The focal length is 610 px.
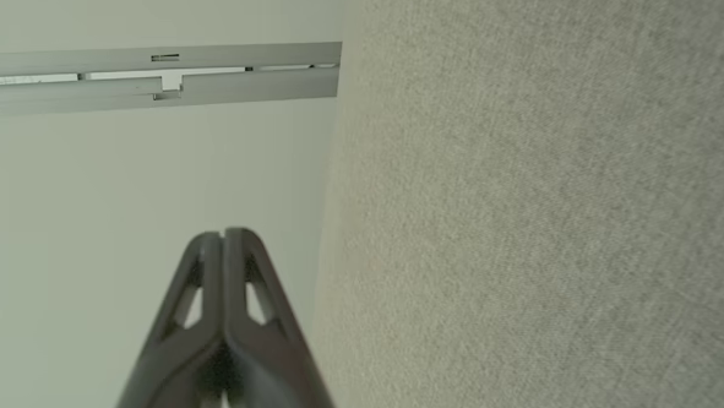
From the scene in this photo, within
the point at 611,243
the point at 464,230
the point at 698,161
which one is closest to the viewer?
the point at 698,161

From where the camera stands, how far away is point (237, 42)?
0.739 meters

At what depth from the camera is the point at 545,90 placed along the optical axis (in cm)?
21.4

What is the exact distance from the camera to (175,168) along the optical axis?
0.782 metres

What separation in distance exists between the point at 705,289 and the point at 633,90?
0.053 m

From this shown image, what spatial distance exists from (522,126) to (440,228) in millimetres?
71

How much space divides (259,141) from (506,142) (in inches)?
23.70

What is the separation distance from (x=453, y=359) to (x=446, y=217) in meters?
0.061

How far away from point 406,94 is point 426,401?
14.8 centimetres

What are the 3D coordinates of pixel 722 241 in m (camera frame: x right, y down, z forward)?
(0.081, 0.009, 0.164)

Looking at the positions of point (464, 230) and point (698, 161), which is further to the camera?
point (464, 230)

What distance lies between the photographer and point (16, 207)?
72.1 cm

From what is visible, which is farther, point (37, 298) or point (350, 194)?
point (37, 298)

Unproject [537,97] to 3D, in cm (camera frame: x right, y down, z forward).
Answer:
(5.5, -3.5, 21.8)

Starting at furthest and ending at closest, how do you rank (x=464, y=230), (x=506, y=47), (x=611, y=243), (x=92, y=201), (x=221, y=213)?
(x=221, y=213) → (x=92, y=201) → (x=464, y=230) → (x=506, y=47) → (x=611, y=243)

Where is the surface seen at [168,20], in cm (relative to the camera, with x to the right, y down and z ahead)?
(-22.6, -22.0, 69.1)

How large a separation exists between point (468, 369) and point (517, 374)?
3.3 cm

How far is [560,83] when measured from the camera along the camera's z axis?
0.208 metres

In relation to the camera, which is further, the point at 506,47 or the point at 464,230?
the point at 464,230

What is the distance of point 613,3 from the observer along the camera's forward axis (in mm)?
186

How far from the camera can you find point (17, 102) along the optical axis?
0.648 meters

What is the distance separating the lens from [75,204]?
0.751 m

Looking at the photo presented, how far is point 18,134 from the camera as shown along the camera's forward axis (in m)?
0.672
